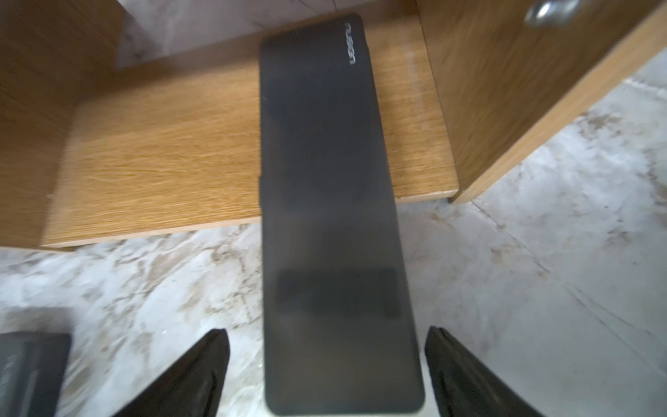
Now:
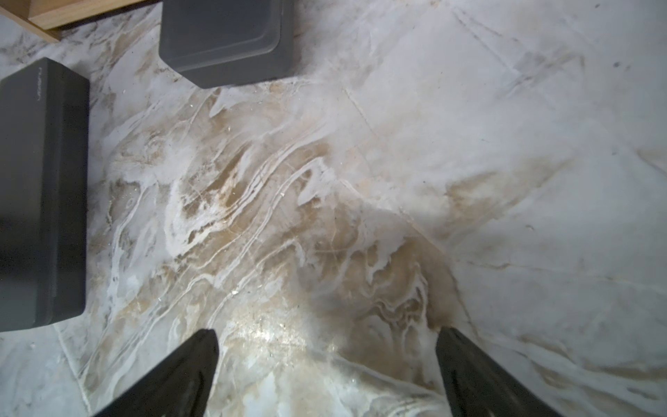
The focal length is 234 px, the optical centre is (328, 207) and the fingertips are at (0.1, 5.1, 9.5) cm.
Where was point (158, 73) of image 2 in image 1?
[210, 314]
